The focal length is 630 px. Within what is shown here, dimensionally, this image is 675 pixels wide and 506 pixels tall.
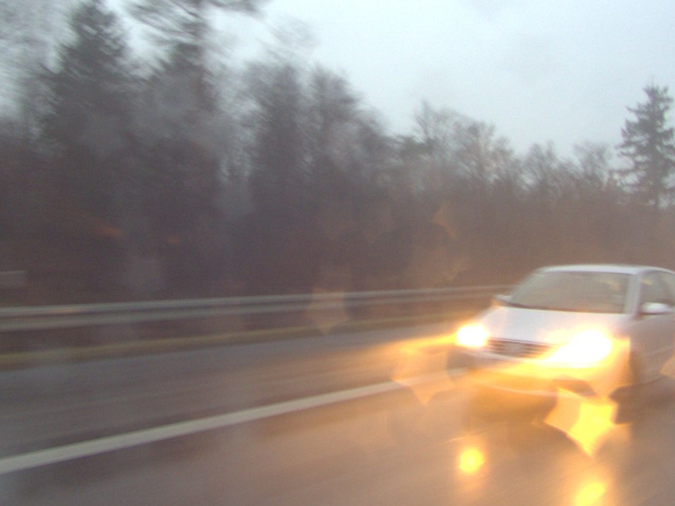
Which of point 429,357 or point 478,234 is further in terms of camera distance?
point 478,234

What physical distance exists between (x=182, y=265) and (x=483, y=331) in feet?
64.8

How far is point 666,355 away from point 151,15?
7.26m

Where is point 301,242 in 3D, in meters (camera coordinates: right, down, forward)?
(-1.83, -0.47, 30.90)

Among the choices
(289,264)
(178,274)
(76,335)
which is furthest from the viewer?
(289,264)

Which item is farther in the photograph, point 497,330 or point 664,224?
point 664,224

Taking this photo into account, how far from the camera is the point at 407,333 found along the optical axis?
41.7 ft

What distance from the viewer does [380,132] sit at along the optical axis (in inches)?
1775

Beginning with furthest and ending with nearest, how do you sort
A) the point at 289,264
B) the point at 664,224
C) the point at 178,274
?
1. the point at 664,224
2. the point at 289,264
3. the point at 178,274

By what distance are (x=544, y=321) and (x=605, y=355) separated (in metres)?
0.71

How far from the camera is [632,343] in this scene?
6.62 meters

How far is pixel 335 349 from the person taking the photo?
10459mm

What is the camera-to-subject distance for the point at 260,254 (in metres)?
36.3

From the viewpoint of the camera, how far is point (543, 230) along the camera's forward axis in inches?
2252

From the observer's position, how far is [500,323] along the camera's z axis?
7179 mm

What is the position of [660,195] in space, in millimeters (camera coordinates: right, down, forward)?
(32026, -5528, 67823)

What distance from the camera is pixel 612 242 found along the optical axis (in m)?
77.0

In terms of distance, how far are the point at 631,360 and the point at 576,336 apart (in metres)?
0.51

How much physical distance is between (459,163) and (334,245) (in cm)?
4553

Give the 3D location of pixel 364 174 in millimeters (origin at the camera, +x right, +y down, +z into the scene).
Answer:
(1775, -5335, 44856)

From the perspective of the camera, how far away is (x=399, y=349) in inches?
407

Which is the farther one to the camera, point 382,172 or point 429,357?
point 382,172

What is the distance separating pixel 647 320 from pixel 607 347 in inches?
25.2
